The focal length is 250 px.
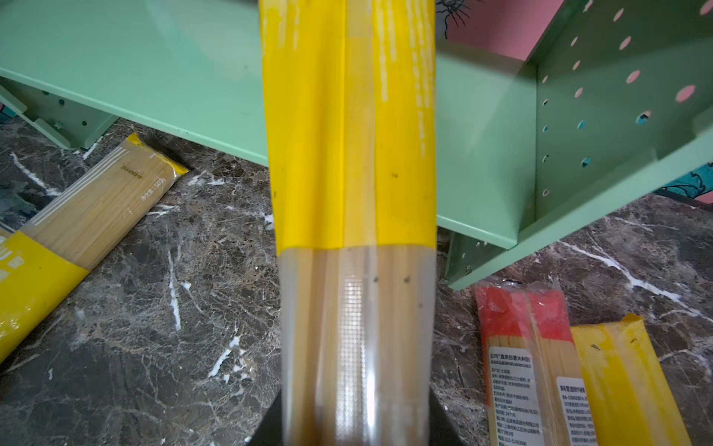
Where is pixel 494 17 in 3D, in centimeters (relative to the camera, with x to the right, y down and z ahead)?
(17.3, -24.4, 30.6)

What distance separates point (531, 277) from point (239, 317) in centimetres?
33.0

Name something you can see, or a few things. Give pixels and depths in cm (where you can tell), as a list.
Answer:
- plain yellow bag (625, 378): 22.8 cm
- red-ended bag (517, 348): 23.1 cm
- yellow-ended bag (351, 154)

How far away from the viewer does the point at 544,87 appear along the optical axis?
0.706ft

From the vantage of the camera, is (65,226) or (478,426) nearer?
(478,426)

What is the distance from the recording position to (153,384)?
0.753 ft

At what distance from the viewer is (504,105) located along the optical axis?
217 millimetres

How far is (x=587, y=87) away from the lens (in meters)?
0.162

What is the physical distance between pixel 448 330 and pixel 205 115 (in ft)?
0.957

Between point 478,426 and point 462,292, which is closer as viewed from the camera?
point 478,426

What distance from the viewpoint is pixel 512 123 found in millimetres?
210

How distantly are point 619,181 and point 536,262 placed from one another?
227 mm

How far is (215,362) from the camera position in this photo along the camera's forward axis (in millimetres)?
239

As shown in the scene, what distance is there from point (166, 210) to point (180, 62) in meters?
0.161

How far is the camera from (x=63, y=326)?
24.5 cm

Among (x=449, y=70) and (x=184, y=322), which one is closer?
(x=449, y=70)

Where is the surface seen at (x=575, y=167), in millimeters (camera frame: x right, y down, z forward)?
(133, -36, 150)

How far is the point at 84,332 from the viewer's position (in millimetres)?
244
